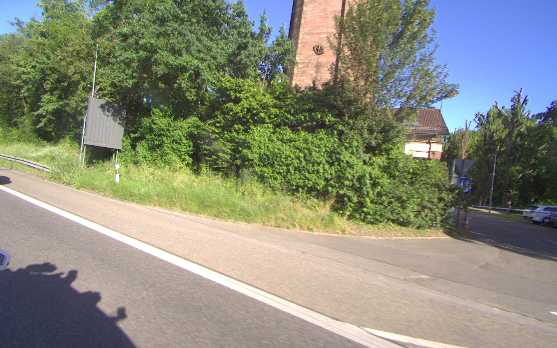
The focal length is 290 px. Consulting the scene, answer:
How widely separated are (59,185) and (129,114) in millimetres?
7289

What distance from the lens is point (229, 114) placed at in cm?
1368

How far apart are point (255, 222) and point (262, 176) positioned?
111 inches

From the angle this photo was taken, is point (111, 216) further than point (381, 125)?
No

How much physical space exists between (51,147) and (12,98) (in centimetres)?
1465

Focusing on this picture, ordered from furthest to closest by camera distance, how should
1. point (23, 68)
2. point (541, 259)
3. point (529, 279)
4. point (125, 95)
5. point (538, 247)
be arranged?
point (23, 68), point (125, 95), point (538, 247), point (541, 259), point (529, 279)

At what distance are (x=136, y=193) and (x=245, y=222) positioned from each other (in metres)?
4.92

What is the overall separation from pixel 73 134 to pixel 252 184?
985 inches

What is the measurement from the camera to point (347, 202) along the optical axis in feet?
31.2

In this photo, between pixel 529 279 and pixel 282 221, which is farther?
pixel 282 221

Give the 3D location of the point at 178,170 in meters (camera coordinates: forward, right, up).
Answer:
(15.69, -5.55, 0.60)

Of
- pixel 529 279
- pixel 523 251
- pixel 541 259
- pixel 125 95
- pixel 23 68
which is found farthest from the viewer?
pixel 23 68

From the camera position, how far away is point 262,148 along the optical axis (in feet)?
38.5

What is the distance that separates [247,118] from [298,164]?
4.05m

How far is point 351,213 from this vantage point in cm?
960

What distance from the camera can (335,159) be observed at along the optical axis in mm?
9905

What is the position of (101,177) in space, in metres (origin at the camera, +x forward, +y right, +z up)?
(13.90, -8.66, 0.22)

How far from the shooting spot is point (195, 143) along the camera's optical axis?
16132mm

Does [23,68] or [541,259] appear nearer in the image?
[541,259]

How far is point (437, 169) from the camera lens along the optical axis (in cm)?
967

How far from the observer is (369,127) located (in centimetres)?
1046

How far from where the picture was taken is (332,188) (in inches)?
384

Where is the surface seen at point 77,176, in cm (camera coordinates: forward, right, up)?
(1402, -988, 27)
